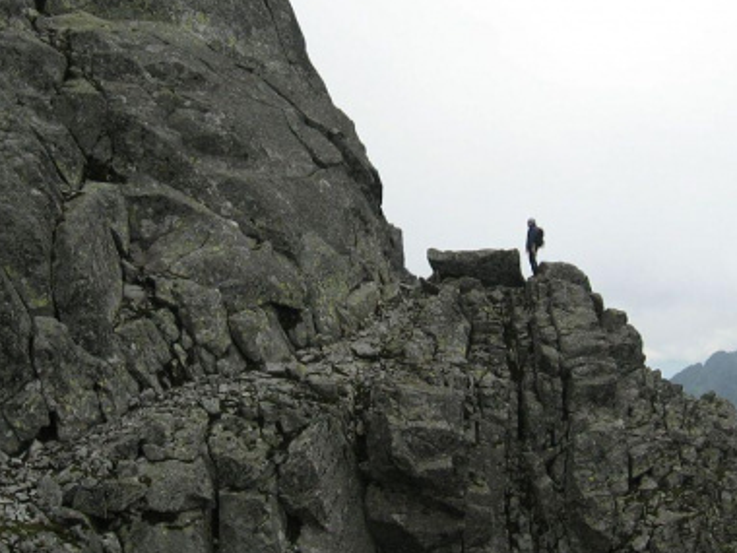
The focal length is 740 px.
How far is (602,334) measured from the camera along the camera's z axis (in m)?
35.9

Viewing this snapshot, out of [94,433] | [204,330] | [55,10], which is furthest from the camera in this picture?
[55,10]

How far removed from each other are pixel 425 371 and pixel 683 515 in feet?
39.2

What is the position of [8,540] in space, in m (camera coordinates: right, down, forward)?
(-8.84, 6.46, 18.11)

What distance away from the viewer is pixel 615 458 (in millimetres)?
31817

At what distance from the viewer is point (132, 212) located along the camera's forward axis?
27784 millimetres

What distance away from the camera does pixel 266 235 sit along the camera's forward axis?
30.8m

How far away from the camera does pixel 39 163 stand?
25.0 metres

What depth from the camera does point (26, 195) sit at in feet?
78.2

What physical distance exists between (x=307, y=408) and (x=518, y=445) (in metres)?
11.4

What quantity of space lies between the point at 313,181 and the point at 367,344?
859cm

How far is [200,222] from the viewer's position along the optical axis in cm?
2874

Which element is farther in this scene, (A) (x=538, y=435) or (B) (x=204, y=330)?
(A) (x=538, y=435)

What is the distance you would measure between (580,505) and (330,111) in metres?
23.1

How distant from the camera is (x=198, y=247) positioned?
28.2 m

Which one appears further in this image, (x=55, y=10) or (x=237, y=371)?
(x=55, y=10)

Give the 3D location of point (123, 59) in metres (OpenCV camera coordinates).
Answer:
(-10.25, -9.08, 30.21)

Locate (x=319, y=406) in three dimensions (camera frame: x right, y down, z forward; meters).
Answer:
(-1.77, 4.58, 26.20)

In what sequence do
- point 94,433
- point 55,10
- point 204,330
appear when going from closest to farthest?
point 94,433, point 204,330, point 55,10

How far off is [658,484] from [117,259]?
78.0 feet

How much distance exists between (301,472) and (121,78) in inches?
696

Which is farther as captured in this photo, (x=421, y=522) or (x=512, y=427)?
(x=512, y=427)

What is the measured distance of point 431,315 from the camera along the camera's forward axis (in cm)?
3510
